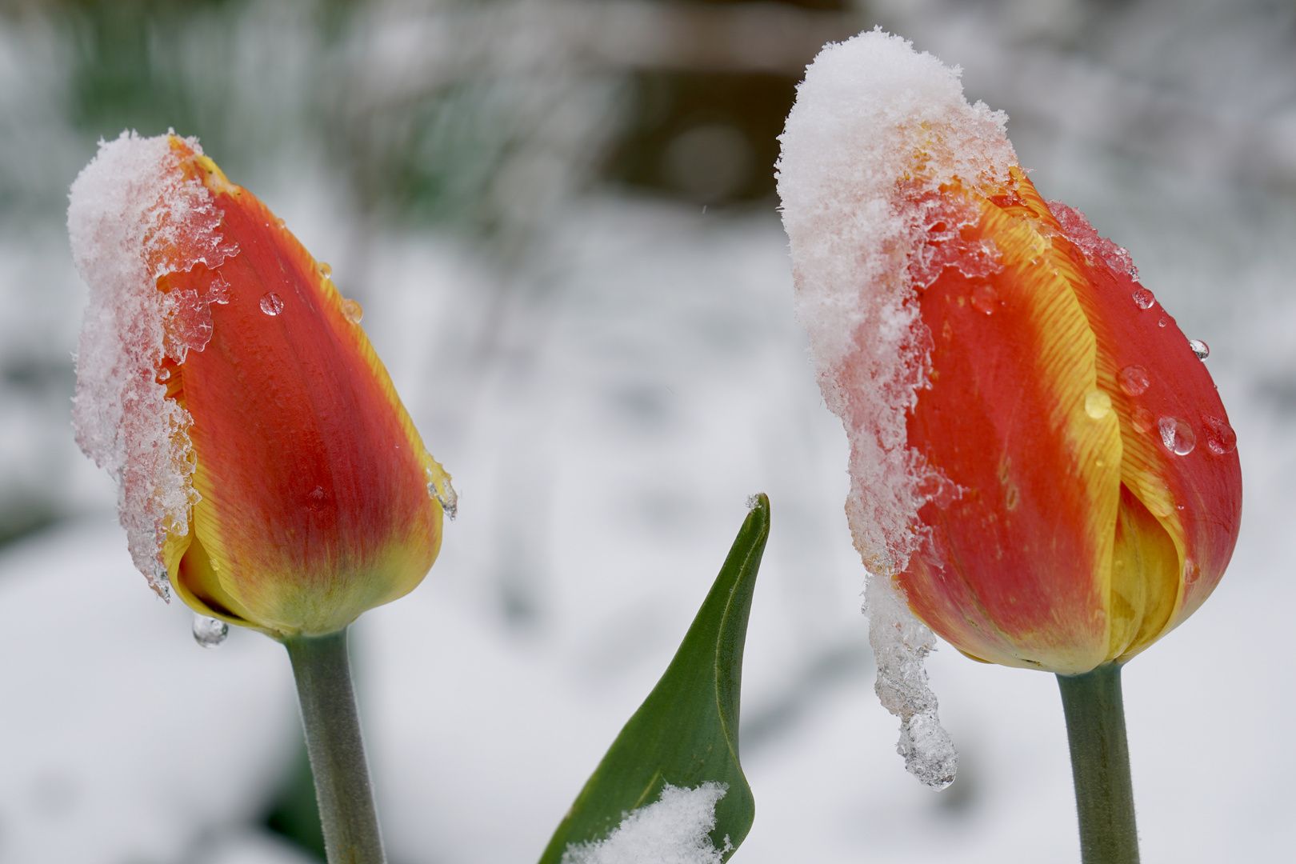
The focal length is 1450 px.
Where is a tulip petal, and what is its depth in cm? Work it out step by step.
Pixel: (1018, 455)
Opposite edges: (1018, 175), (1026, 665)
Apparent size = sqrt((1026 - 1018)^2 + (665 - 175)^2) = 490 px
Real size ≈ 5.3 cm
Depth = focal length * real size / apparent size = 1450 * 5.3 / 490 = 15.7 cm
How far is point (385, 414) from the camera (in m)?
0.18
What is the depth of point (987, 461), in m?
0.15
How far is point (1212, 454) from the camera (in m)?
0.16
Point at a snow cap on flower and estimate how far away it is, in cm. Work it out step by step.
Pixel: (871, 310)
Opposite edges: (871, 35), (923, 782)
Apparent size = sqrt((923 - 871)^2 + (782 - 35)^2) = 749 px
Real size ≈ 8.2 cm
Depth = focal length * real size / apparent size = 1450 * 8.2 / 749 = 15.9 cm
